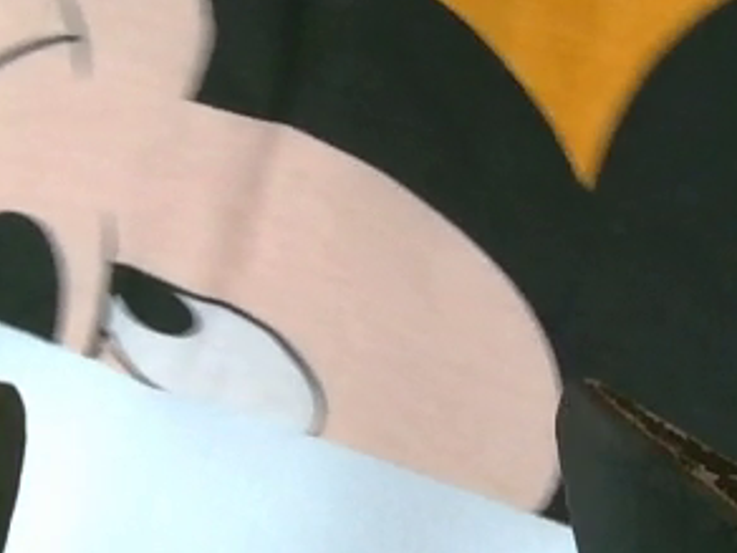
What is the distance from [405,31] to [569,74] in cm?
4.1

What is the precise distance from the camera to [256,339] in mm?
291

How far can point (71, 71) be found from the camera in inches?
10.56

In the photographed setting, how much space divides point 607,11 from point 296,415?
146 mm

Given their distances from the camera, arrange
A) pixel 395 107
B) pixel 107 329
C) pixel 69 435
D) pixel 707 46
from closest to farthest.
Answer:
pixel 707 46 < pixel 395 107 < pixel 107 329 < pixel 69 435

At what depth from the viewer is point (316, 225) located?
0.892 feet

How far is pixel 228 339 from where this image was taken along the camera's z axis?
11.53 inches

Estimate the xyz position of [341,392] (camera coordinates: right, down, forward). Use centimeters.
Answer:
(-0.8, 3.4, 29.3)

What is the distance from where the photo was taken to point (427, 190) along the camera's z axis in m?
0.26

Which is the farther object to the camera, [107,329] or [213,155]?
[107,329]

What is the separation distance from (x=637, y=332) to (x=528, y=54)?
7.9 cm

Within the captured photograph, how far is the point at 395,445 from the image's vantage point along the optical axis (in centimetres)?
29.7

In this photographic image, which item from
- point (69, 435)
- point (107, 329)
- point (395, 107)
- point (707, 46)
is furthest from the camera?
point (69, 435)

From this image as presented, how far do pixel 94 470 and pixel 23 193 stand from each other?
10.0 centimetres

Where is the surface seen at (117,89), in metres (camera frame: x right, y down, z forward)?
(-0.069, -0.051, 0.267)

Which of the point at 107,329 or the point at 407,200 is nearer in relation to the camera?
the point at 407,200

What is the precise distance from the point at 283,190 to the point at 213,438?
90 mm

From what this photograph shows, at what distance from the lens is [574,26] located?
0.23 metres

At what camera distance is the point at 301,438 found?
12.00 inches

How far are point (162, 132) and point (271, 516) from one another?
0.430ft

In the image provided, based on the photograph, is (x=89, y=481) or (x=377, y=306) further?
(x=89, y=481)

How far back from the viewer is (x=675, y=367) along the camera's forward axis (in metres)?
0.27

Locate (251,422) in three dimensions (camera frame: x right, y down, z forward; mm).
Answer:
(-37, 45, 307)
